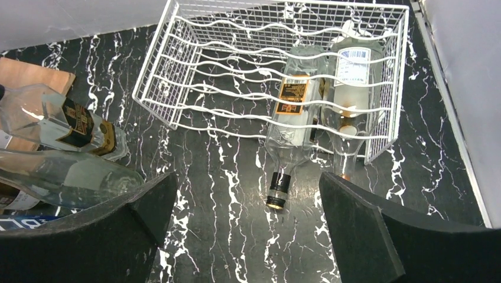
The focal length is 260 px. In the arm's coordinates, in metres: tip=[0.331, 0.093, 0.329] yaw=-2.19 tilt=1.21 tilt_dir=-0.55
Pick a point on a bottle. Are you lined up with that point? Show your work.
Bottle: at (44, 119)
Going straight down, the gripper lands at: (278, 213)
Offset right in the picture ≈ -0.302 m
Offset up in the picture ≈ 0.117 m
Picture right, in the arm's axes = (cos(yaw), sin(yaw)) = (cos(-2.19), sin(-2.19)) = (-0.580, -0.814)
Picture up, in the arm's axes = (-sin(yaw), cos(yaw)) = (0.814, -0.580)
Move = offset right × picture right + offset up × picture up = -0.302 × (-0.580, -0.814) + 0.117 × (0.814, -0.580) = (0.270, 0.178) m
Target = tip + move = (0.331, 0.093) + (0.270, 0.178) = (0.601, 0.271) m
Distance to move = √(0.270² + 0.178²) = 0.323 m
Lined up (within 0.02 m)? 0.323 ≥ 0.02, so no
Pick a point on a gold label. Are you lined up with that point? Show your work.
Gold label: at (295, 86)
Going straight down, the gripper lands at: (278, 213)
Offset right in the picture ≈ 0.042 m
Offset up in the picture ≈ 0.197 m
Picture right, in the arm's axes = (cos(yaw), sin(yaw)) = (cos(-2.19), sin(-2.19)) = (-0.580, -0.814)
Picture up, in the arm's axes = (-sin(yaw), cos(yaw)) = (0.814, -0.580)
Move = offset right × picture right + offset up × picture up = 0.042 × (-0.580, -0.814) + 0.197 × (0.814, -0.580) = (0.136, -0.148) m
Target = tip + move = (0.331, 0.093) + (0.136, -0.148) = (0.467, -0.055) m
Distance to move = √(0.136² + (-0.148)²) = 0.201 m
Lined up (within 0.02 m)? 0.201 ≥ 0.02, so no
